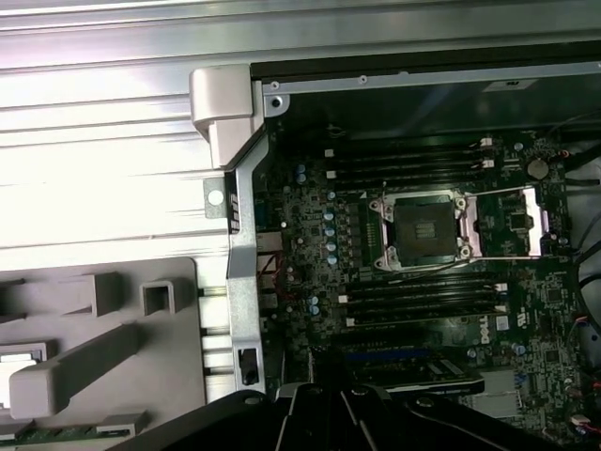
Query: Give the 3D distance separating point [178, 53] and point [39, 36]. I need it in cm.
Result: 14.5 centimeters
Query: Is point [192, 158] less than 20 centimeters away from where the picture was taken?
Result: No
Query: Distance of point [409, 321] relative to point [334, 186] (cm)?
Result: I'd say 14.6 centimeters.
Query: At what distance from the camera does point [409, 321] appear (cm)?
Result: It's roughly 35.1 centimeters from the lens.
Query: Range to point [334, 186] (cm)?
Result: Roughly 35.3 centimeters from the viewpoint.
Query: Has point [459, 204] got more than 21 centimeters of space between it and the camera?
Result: Yes
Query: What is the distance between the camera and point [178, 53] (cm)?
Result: About 37.6 centimeters from the camera.
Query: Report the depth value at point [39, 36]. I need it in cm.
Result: Approximately 37.7 centimeters.
